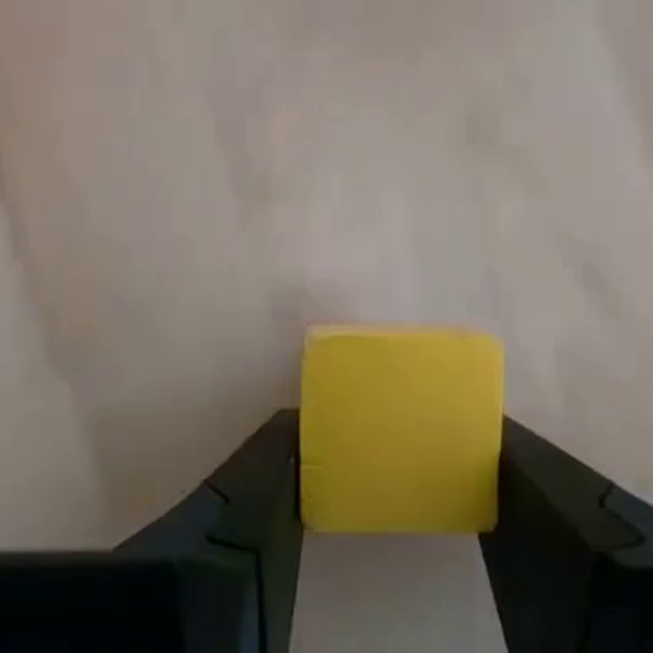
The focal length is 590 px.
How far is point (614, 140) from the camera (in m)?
0.134
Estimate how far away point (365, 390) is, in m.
0.087
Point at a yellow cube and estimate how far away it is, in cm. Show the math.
Location: (399, 383)
Endpoints: (397, 532), (404, 328)
Apparent size = √((404 − 397)² + (532 − 328)²) = 204 px
Physical size ≈ 3.0 cm
Distance from the camera = focal length × physical size / apparent size = 590 × 3.0 / 204 = 8.7 cm
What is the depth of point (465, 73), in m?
0.134
